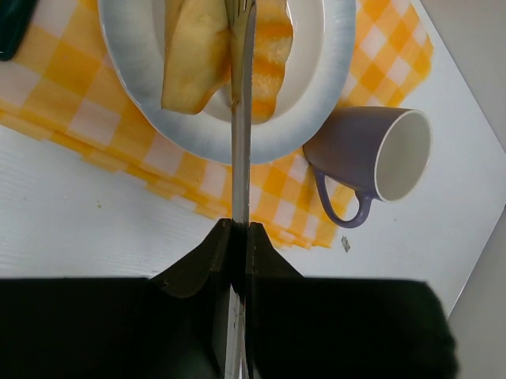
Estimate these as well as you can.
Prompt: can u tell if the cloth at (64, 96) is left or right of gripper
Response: left

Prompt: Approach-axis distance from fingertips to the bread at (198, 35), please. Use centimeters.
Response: roughly 6.0cm

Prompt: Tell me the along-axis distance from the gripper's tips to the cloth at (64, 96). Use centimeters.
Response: roughly 8.8cm

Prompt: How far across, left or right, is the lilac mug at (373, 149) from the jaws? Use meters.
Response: right 0.101m

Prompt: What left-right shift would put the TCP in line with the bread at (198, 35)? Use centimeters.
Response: left 1.9cm

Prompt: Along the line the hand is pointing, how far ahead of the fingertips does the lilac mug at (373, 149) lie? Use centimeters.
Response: roughly 10.2cm

